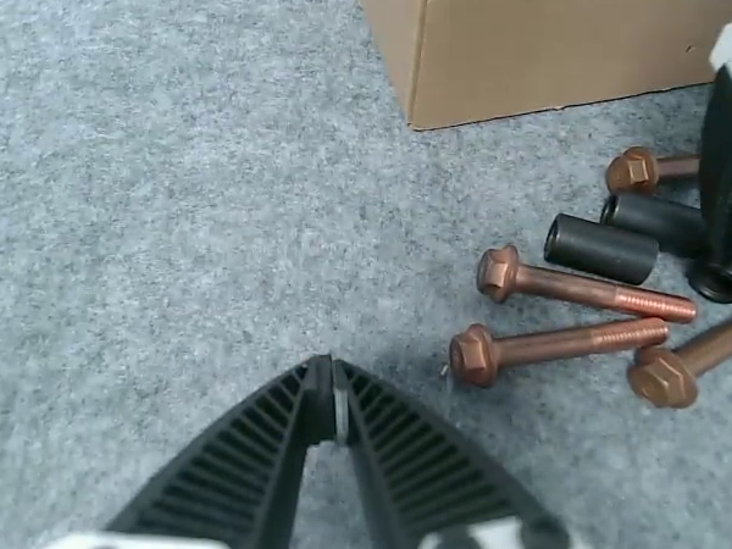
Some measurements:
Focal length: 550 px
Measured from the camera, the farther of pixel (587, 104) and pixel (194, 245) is pixel (587, 104).
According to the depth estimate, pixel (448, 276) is 0.20 metres from the camera.
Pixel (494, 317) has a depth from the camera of 0.19 metres.
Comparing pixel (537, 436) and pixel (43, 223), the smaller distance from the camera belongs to pixel (537, 436).
